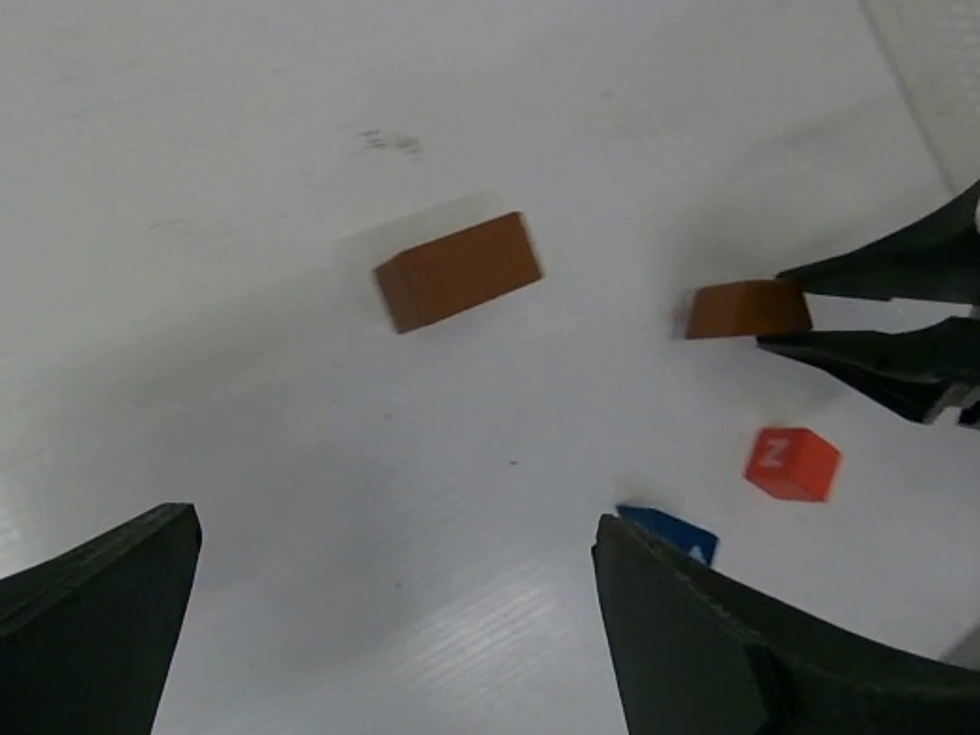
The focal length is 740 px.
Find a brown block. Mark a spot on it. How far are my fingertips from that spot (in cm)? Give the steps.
Where the fingertips would meet: at (390, 528), depth ~ 14.9 cm
Brown block: at (473, 267), depth ~ 29.2 cm
Forward = object depth - fingertip depth = 29.2 - 14.9 = 14.3 cm
Right of the fingertips ~ 2.6 cm
Down from the fingertips ~ -8.7 cm
Total distance = sqrt(forward**2 + right**2 + down**2) = sqrt(14.3**2 + 2.6**2 + (-8.7)**2) = 16.9 cm
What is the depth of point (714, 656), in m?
0.089
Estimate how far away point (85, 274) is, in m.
0.263
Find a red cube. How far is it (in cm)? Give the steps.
Pixel: (792, 465)
Edges: (781, 499), (805, 429)
Apparent size = sqrt((805 - 781)**2 + (499 - 429)**2) = 74 px
Real size ~ 3.9 cm
Depth = focal length * real size / apparent size = 740 * 3.9 / 74 = 39.0 cm
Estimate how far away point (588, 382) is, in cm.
35.0
